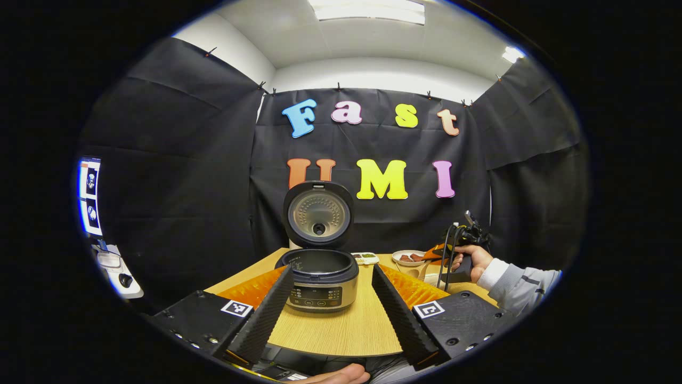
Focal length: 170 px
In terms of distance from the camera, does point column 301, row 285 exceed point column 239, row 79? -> No.
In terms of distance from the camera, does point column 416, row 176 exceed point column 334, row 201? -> Yes.
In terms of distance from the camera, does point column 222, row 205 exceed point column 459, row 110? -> No.
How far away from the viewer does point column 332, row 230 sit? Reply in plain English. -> Looking through the camera, point column 332, row 230 is about 0.570 m away.
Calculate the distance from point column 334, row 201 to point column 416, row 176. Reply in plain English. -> The Euclidean distance from point column 334, row 201 to point column 416, row 176 measures 0.859 m.
